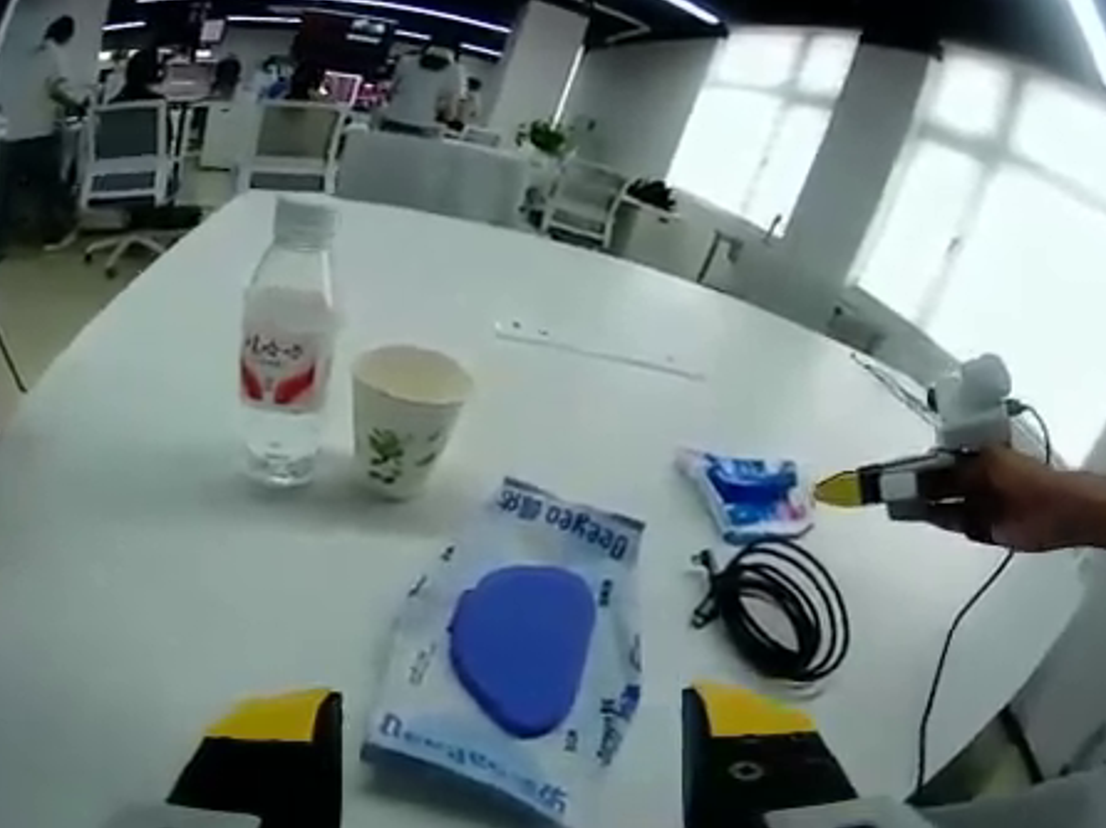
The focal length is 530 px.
Question: Rebuilding this photo as paper cutout layers, should the blue tissue pack be placed in front of the paper cup?
Answer: no

Question: Would the blue tissue pack survive a crop that discards the right half of the image?
Answer: no

Question: From the camera's view, which side of the blue tissue pack faces away from the paper cup, left or right, so a sideways reach there won't hit the paper cup?
Answer: right

